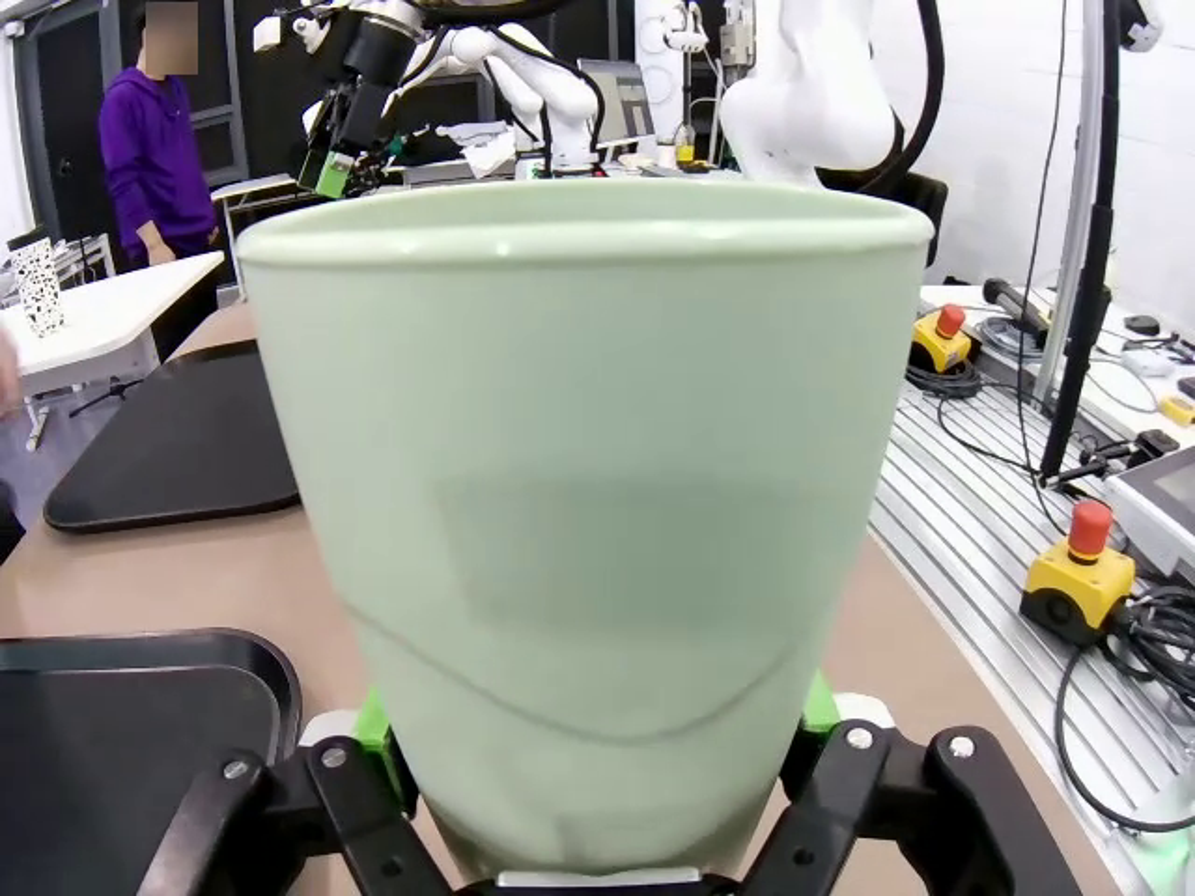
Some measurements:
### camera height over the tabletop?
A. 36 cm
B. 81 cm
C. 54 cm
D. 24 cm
D

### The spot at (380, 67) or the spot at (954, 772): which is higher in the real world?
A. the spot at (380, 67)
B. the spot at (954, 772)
A

